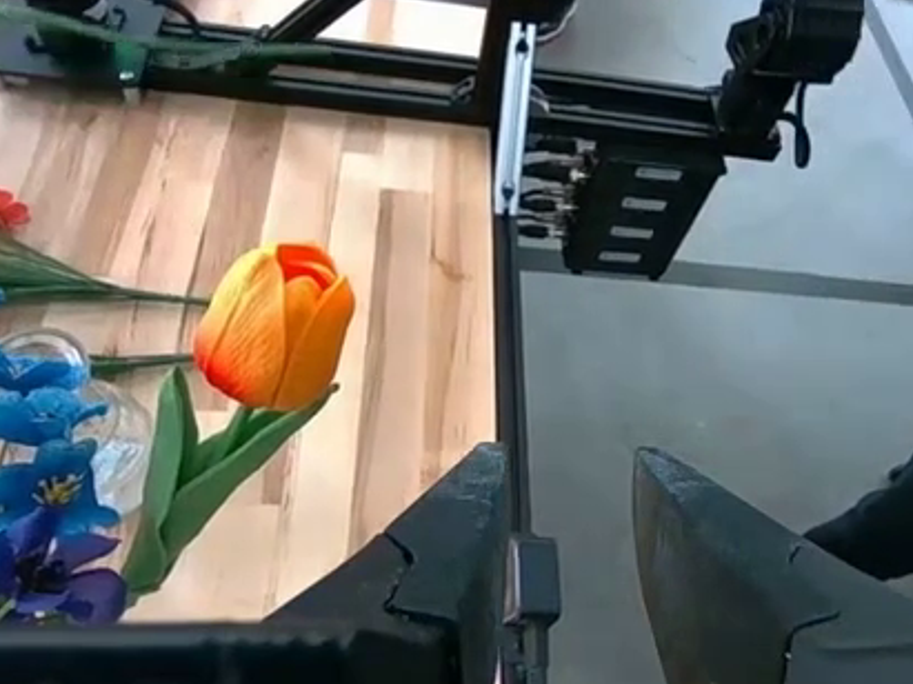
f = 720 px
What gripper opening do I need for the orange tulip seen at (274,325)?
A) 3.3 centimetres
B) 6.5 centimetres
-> A
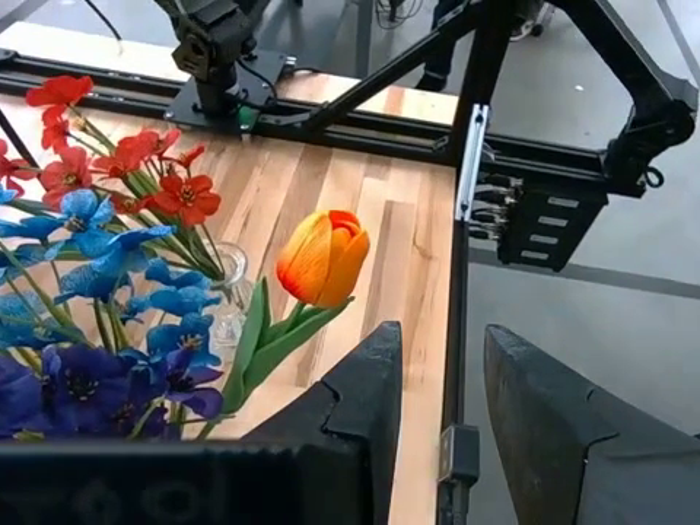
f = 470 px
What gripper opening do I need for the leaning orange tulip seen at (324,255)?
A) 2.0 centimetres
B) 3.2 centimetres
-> B
